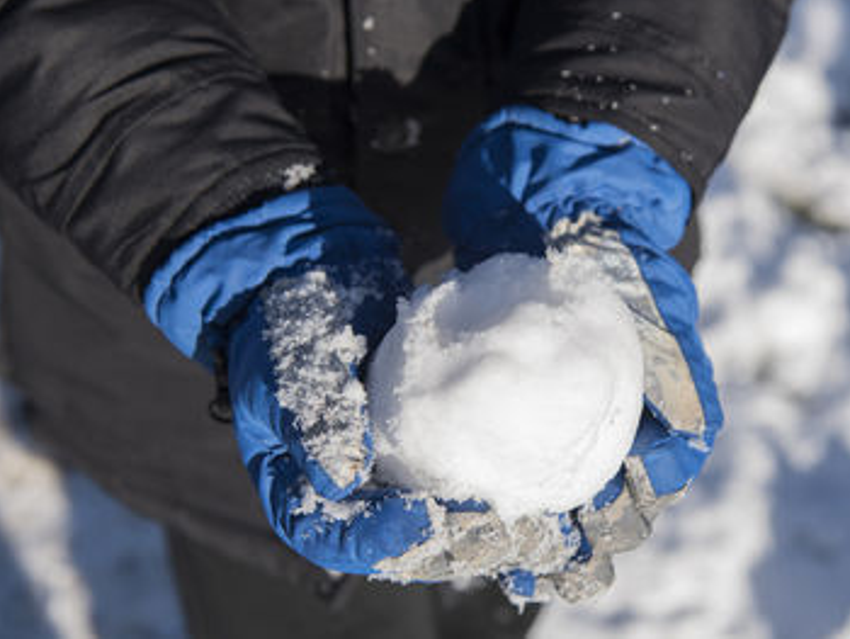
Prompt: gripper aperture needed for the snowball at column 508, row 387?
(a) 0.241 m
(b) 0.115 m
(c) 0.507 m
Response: b

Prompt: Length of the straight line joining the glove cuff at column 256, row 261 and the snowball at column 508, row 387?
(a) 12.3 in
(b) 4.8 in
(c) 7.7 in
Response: b

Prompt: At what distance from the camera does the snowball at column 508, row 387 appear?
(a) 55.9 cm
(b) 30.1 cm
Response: a

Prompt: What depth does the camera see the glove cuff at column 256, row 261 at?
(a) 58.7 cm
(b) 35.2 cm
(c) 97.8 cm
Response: a

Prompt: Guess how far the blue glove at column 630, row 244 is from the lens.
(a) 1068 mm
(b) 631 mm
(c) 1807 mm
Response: b

